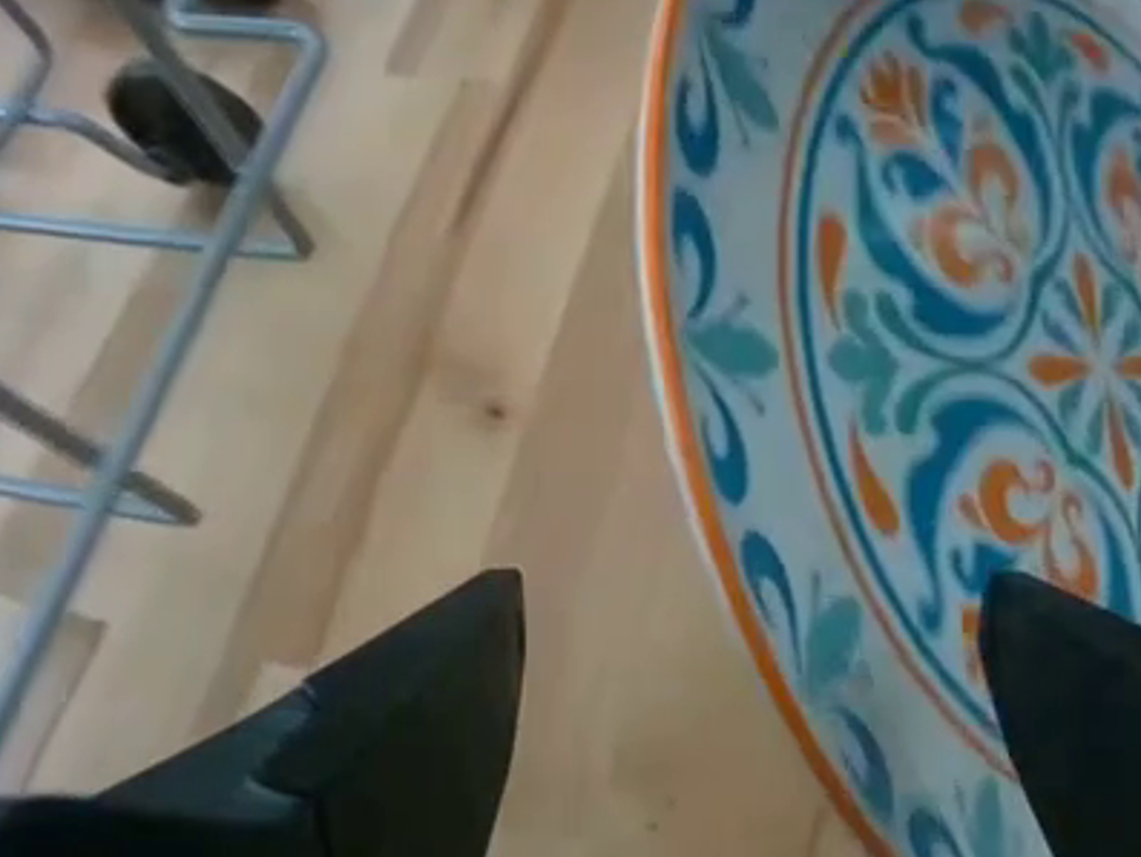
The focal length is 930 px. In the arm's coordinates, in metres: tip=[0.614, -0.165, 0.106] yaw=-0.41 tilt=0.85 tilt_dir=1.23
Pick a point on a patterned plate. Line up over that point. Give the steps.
Patterned plate: pixel (1018, 306)
Where the gripper would land: (758, 608)
Gap right in the image ≈ 0.045 m
Gap up in the image ≈ 0.059 m
Image right, in the arm's axes = (cos(yaw), sin(yaw)) = (cos(-0.41), sin(-0.41)) = (0.917, -0.399)
Image up, in the arm's axes = (-sin(yaw), cos(yaw)) = (0.399, 0.917)
Move = gap right · image right + gap up · image up = 0.045 · (0.917, -0.399) + 0.059 · (0.399, 0.917) = (0.065, 0.036) m
Goal = tip + move = (0.614, -0.165) + (0.065, 0.036) = (0.679, -0.129) m
Distance to move = √(0.065² + 0.036²) = 0.074 m
Lined up before the move (within 0.02 m)? 0.074 ≥ 0.02, so no
